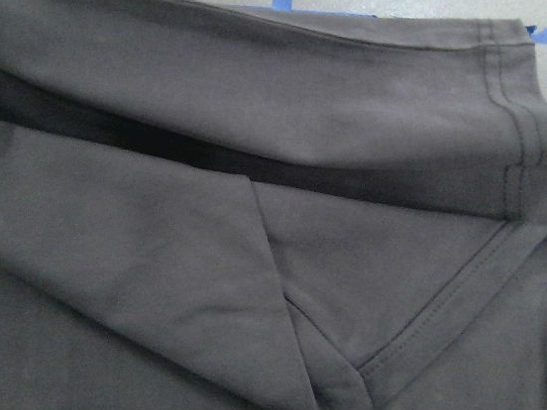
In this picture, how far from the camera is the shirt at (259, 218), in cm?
approximately 18.6cm

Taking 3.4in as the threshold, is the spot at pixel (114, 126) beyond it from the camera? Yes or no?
yes

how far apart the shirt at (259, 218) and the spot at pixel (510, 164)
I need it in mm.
approximately 99mm

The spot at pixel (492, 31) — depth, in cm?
approximately 21.1cm

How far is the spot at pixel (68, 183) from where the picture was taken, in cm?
approximately 19.1cm

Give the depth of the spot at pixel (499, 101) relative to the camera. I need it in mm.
approximately 192mm

